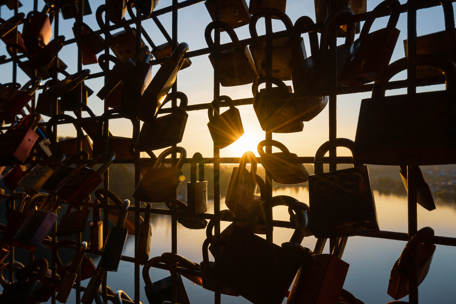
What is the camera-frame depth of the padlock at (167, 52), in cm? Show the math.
Edges: (157, 45), (183, 68)
Physical size across the view ≈ 3.7 cm
Size in pixels = √((183 - 157)² + (68 - 45)²) = 35 px
Focal length ≈ 310 px
Distance = focal length × physical size / size in pixels = 310 × 3.7 / 35 = 32.8 cm
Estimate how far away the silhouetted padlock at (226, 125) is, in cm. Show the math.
Edges: (213, 100), (229, 145)
Physical size across the view ≈ 4.0 cm
Size in pixels = √((229 - 213)² + (145 - 100)²) = 48 px
Distance = focal length × physical size / size in pixels = 310 × 4.0 / 48 = 25.8 cm
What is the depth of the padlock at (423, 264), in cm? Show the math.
Edges: (433, 230), (393, 298)
Physical size across the view ≈ 5.2 cm
Size in pixels = √((433 - 393)² + (298 - 230)²) = 79 px
Distance = focal length × physical size / size in pixels = 310 × 5.2 / 79 = 20.4 cm
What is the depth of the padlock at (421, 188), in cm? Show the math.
Edges: (405, 165), (426, 209)
Physical size across the view ≈ 3.1 cm
Size in pixels = √((426 - 405)² + (209 - 165)²) = 49 px
Distance = focal length × physical size / size in pixels = 310 × 3.1 / 49 = 19.6 cm
